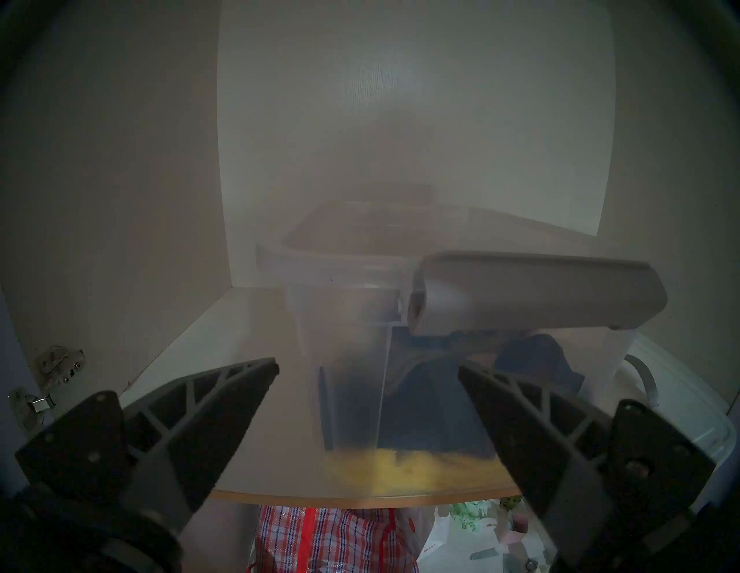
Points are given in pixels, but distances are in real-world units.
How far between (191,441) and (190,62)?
25.18 inches

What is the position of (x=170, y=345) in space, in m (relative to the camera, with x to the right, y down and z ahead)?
(-0.335, 0.103, 0.442)

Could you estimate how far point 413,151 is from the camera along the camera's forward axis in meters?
0.603

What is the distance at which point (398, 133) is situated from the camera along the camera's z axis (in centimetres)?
59.0

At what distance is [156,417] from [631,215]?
2.855 feet

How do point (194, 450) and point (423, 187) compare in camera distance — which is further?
point (423, 187)

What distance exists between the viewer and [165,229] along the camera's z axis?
0.432m

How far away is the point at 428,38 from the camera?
518 mm

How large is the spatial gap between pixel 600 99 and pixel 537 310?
826 mm

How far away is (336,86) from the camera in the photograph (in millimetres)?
548

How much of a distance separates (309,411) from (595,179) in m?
0.839

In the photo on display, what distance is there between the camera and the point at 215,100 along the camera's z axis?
53.3cm

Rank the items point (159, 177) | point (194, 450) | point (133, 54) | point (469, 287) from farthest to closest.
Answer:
1. point (159, 177)
2. point (133, 54)
3. point (469, 287)
4. point (194, 450)

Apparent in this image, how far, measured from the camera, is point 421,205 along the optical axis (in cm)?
64.6

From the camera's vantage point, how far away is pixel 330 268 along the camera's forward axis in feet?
0.409

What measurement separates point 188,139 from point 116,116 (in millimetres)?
183

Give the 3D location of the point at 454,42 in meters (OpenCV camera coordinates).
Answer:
(0.185, -0.521, 0.522)

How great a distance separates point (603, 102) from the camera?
56.4 centimetres

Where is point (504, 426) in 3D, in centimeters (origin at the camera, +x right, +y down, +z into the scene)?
(4.2, 4.3, 8.0)

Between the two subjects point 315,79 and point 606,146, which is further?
point 606,146

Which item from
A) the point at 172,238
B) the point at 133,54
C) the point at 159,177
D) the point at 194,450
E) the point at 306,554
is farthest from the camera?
the point at 306,554

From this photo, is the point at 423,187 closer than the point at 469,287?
No

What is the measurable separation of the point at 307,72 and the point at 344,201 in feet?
0.919
